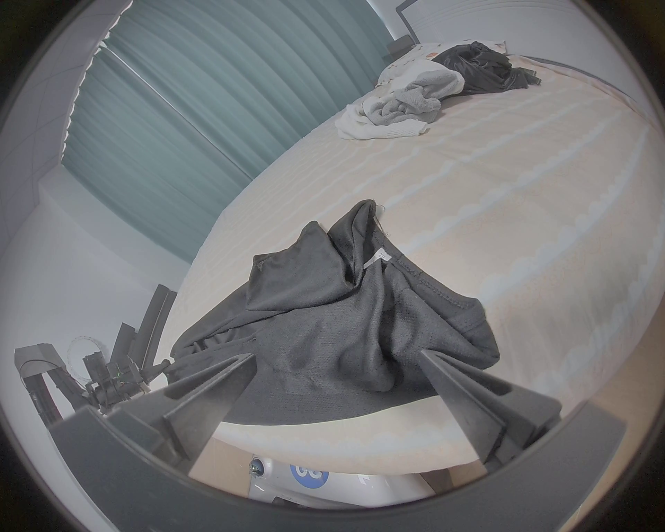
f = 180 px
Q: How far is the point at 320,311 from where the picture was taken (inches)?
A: 6.7 inches
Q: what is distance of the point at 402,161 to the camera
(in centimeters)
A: 24.6 centimeters
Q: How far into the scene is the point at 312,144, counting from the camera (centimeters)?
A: 69.9 centimeters
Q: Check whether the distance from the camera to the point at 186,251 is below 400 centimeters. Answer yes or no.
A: yes
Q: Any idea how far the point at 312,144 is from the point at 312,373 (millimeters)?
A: 843 millimeters
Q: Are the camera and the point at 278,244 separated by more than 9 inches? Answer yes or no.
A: yes
